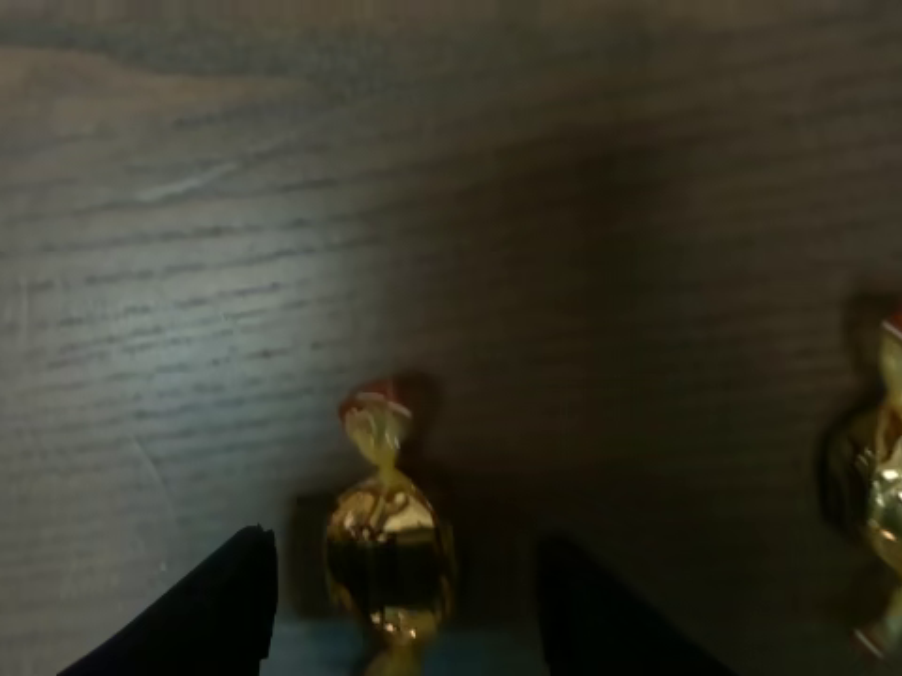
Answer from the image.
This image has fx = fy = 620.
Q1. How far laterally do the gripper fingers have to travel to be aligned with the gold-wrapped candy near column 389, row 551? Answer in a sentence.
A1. It's 4 millimeters left.

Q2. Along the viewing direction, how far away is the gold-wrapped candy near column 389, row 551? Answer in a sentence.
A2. That's 93 millimeters.

